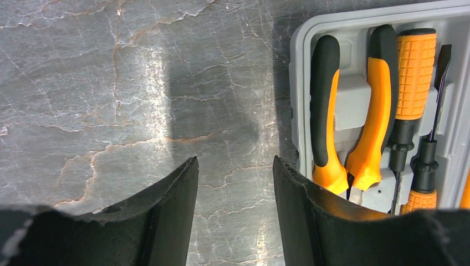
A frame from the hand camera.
Looking at the front of a transparency of this image, is the pliers at 324,110 on the right or left of the screwdriver at 415,66?
Answer: Left.
If I'm facing the camera, should I look to my left or right of the pliers at 324,110 to find the screwdriver at 415,66?
Answer: Left.
